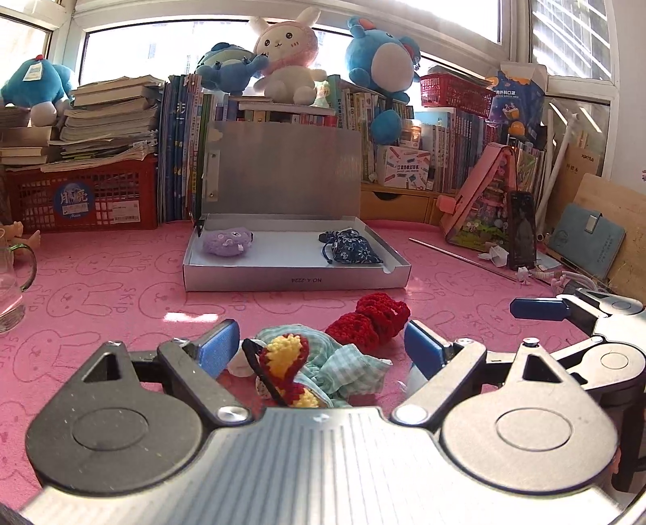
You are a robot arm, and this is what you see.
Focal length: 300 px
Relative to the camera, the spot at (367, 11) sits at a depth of 0.632 m.
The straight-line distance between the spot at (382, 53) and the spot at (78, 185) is 0.724 m.
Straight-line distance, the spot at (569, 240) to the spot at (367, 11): 0.829 m.
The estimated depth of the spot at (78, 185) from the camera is 0.438 m.
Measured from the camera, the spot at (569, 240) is 0.607 m away.
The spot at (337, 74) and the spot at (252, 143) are 0.247 m apart.
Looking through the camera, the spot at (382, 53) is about 0.588 m away.
